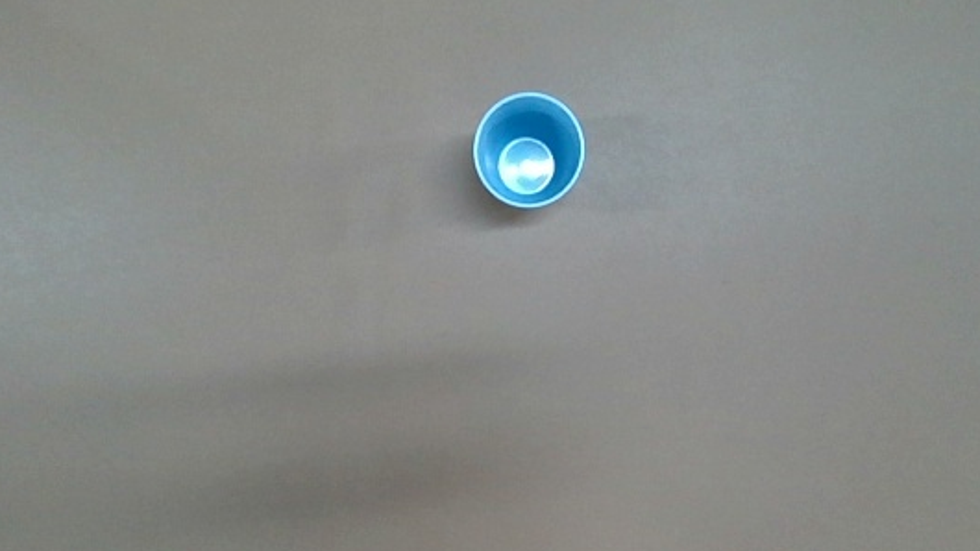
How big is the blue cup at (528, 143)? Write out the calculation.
Physical size ≈ 8.8 cm
Endpoints: (528, 93), (528, 208)
Apparent size = 208 - 93 = 115 px
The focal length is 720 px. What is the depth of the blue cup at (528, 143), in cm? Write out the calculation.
Distance = focal length · physical size / apparent size = 720 · 8.8 / 115 = 55.1 cm
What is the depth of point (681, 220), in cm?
61.5
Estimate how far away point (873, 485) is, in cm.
65.5
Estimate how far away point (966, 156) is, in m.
0.602
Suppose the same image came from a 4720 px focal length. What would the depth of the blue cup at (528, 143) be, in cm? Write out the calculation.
Distance = focal length · physical size / apparent size = 4720 · 8.8 / 115 = 361.2 cm
